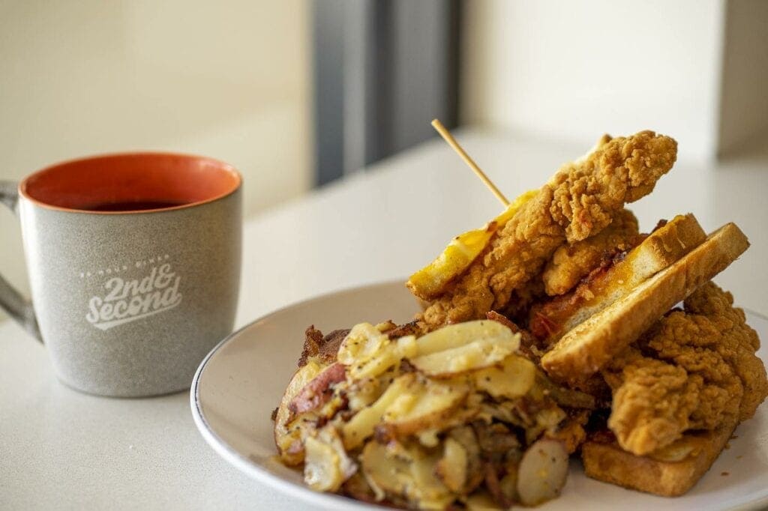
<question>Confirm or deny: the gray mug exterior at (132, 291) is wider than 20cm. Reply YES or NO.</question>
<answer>NO</answer>
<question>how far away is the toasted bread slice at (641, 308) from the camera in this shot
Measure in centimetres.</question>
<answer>I'd estimate 64.4cm.</answer>
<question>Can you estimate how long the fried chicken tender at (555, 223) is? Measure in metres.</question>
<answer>Approximately 0.136m.</answer>
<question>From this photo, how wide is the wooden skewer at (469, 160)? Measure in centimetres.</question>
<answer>That'd be about 0.3cm.</answer>
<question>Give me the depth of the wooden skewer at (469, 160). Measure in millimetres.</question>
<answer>740mm.</answer>
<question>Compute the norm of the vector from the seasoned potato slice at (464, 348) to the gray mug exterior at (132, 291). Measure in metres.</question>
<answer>roughly 0.170m</answer>
